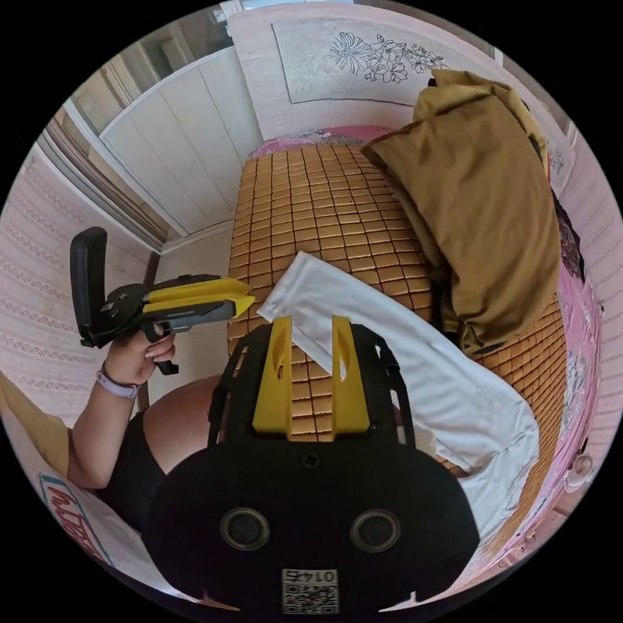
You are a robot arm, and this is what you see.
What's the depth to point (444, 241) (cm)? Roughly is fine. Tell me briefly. Point (444, 241) appears at a camera distance of 15 cm.
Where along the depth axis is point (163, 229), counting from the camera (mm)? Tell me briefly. The distance between the lens and point (163, 229) is 877 mm.
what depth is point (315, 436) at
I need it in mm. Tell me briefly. The distance between the lens and point (315, 436) is 203 mm.
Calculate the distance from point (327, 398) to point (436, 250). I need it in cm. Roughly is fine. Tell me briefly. The Euclidean distance from point (327, 398) to point (436, 250) measures 23 cm.
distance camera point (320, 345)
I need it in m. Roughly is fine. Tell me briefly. The distance from the camera to point (320, 345) is 0.23 m.
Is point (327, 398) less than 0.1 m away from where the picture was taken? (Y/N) N
